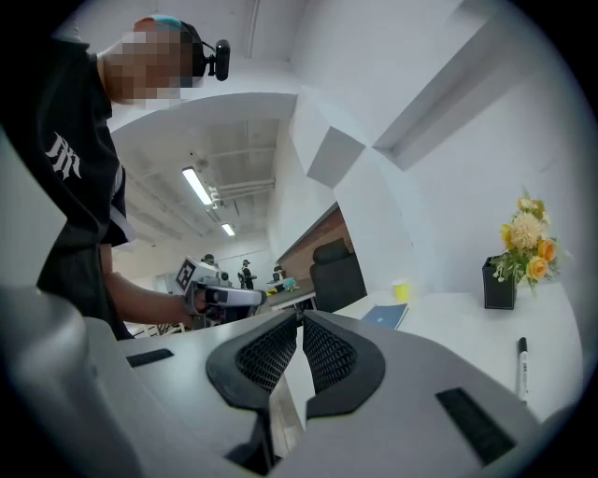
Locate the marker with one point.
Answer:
[522, 365]

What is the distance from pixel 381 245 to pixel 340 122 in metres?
0.655

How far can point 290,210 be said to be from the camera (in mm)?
2139

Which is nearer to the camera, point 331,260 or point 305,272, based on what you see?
point 331,260

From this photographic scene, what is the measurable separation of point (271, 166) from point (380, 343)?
3.024m

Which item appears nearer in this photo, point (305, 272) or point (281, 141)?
point (281, 141)

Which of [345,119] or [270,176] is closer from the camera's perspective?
[345,119]

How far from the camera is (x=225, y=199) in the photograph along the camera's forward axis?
2.589 meters

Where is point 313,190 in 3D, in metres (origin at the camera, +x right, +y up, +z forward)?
(0.129, 0.489, 1.334)

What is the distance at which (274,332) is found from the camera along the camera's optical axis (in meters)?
0.081

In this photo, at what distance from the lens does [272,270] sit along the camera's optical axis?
16.488 ft

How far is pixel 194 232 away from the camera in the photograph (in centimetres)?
463.6

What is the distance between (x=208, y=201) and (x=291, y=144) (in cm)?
207.8

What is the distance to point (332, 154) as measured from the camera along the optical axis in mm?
698

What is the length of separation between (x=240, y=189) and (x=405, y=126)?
2.729 m

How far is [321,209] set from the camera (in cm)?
126.5

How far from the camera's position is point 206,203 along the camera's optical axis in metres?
2.590

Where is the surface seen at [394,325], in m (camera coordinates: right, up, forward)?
(0.293, -0.264, 0.350)
